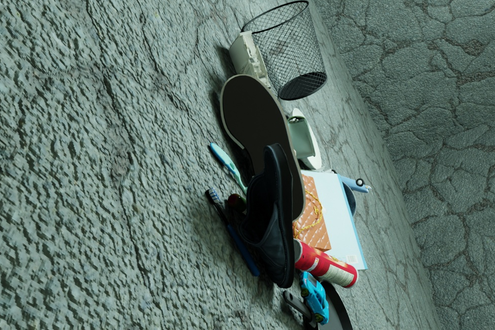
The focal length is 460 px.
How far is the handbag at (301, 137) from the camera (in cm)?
112.6
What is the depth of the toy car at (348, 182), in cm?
135.9
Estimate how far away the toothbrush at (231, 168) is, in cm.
80.8
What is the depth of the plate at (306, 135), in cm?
127.9
